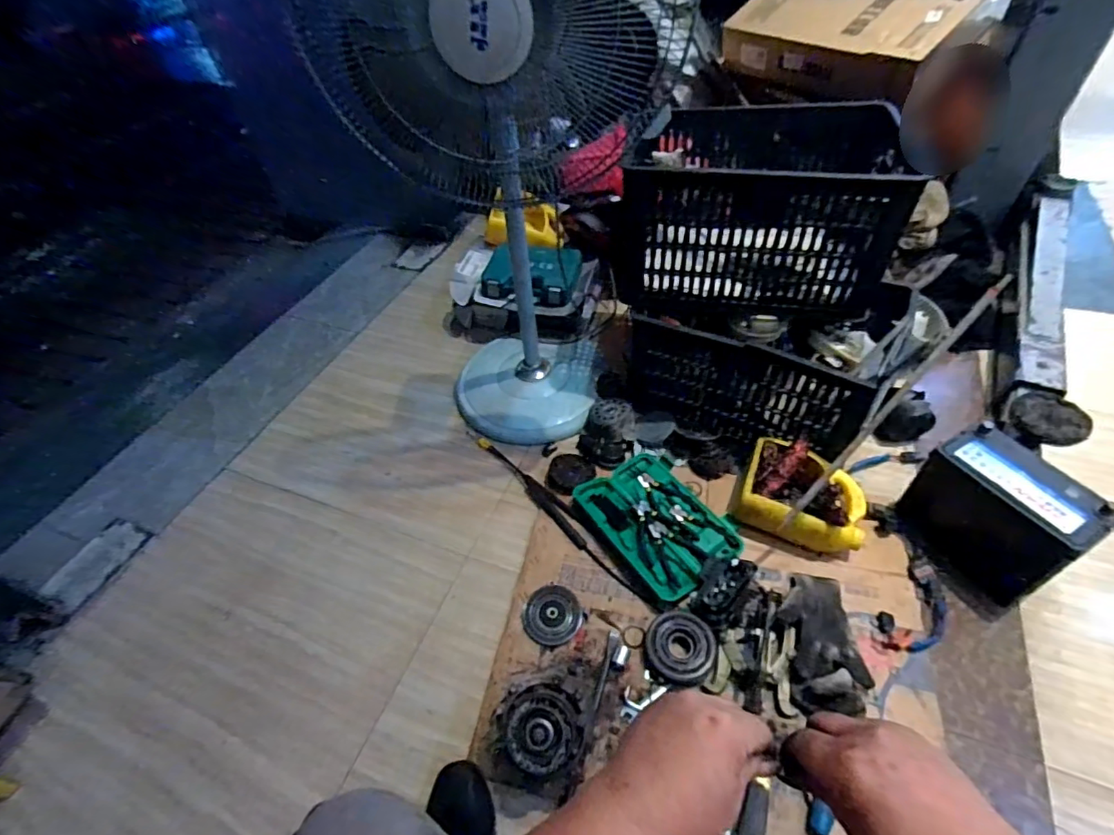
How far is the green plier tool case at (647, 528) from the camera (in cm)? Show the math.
Endpoints: (596, 477), (697, 589)
Actual size ≈ 29.5 cm
Apparent size = sqrt((697 - 596)^2 + (589 - 477)^2) = 151 px
Focal length ≈ 530 px
Distance from the camera = focal length * actual size / apparent size = 530 * 29.5 / 151 = 103.5 cm
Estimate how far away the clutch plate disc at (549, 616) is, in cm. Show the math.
Endpoints: (521, 617), (586, 617)
Actual size ≈ 11.5 cm
Apparent size = 586 - 521 = 65 px
Distance from the camera = focal length * actual size / apparent size = 530 * 11.5 / 65 = 93.8 cm
